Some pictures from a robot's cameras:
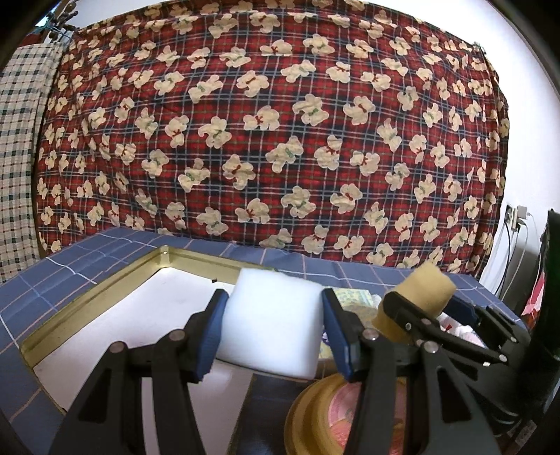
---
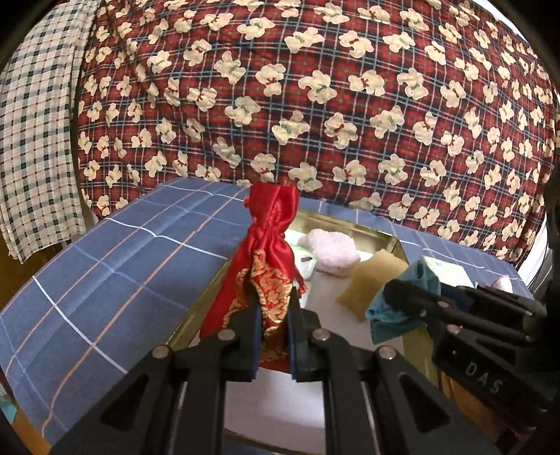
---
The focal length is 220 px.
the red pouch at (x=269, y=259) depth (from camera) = 4 inches
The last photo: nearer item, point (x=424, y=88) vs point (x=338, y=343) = point (x=338, y=343)
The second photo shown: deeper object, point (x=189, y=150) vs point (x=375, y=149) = point (x=189, y=150)
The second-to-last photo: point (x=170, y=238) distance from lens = 19 inches
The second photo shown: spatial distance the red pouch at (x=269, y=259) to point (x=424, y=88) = 19 inches
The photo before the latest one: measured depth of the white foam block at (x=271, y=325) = 4 inches
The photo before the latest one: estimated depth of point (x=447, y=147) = 16 inches
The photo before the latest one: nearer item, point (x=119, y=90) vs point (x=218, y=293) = point (x=218, y=293)
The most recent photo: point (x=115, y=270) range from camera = 8 inches
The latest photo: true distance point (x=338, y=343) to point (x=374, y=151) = 17 inches
